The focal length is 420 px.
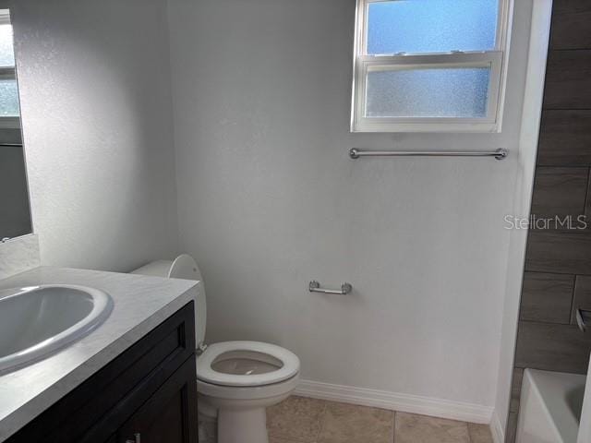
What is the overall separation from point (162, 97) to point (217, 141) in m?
0.33

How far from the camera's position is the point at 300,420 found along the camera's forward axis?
212 cm

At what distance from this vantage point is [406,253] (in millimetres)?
2041

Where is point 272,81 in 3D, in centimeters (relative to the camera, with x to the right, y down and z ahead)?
(-11, -67, 202)

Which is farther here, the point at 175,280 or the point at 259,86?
the point at 259,86

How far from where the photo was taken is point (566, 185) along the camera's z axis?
1.63m

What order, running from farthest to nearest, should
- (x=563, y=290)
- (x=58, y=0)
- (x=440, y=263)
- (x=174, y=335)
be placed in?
1. (x=440, y=263)
2. (x=563, y=290)
3. (x=58, y=0)
4. (x=174, y=335)

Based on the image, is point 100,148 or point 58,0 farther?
point 100,148

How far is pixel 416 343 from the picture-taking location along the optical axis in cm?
211

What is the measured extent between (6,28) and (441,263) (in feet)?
6.26

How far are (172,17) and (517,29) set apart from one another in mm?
1575

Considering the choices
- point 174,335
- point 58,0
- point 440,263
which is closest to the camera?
point 174,335

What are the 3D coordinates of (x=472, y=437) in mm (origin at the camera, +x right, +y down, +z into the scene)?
(836, 1019, 2000)

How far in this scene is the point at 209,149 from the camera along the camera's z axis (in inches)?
84.9

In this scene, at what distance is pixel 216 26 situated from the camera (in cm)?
203

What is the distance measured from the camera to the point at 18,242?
1.34 m

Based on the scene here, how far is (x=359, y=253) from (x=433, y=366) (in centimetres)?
68

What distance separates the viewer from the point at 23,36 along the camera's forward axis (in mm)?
1329

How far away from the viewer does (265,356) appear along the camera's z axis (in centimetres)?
199

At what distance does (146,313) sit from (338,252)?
1.21 m

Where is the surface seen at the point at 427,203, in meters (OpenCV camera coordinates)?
(0.61, -0.08, 1.97)

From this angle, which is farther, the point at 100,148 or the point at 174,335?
the point at 100,148

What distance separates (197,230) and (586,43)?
1875 millimetres
